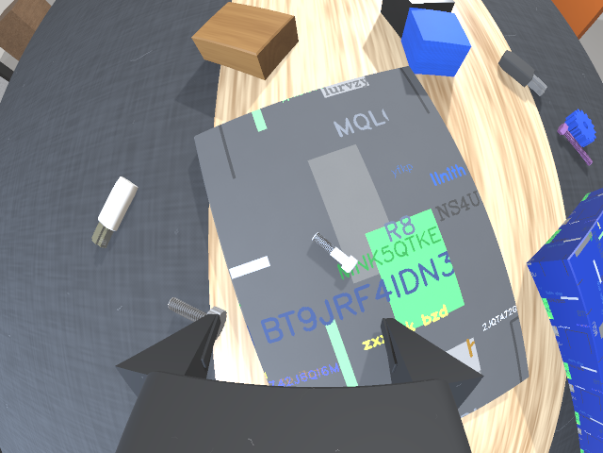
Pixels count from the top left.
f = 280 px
From the jaws, how far left or right is the block at pixel column 247, row 39? Answer in a sentence.
Measured left/right from the fingertips, the block at pixel column 247, row 39 sits 36 mm left.
How far do you have to raise or lower the gripper, in its own frame, to point straight at the block at pixel column 434, row 42? Answer in a sentence.
In the wrist camera image, the vertical offset of the block at pixel column 434, row 42 from the gripper's pointing line is 138 mm up.
What forward advance puts the fingertips level with the block at pixel column 247, row 39? Answer in a sentence.
The block at pixel column 247, row 39 lies ahead of the gripper tips, along the gripper axis, by 93 mm.
The bolt at pixel column 574, row 142 or the plug at pixel column 114, row 210 — which is the hand nearer to? Answer in a sentence.
The hand is nearer to either the bolt at pixel column 574, row 142 or the plug at pixel column 114, row 210, and that one is the plug.
Is the cube at pixel column 402, row 7 less than 100 mm from where the fingers end? Reply YES or NO.
NO.
Is the gap between the fingertips and the bolt at pixel column 336, row 253 smaller than 51 mm? Reply YES or NO.
YES.
Is the book within a radius of 90 mm around the gripper fingertips? Reply YES or NO.
YES.
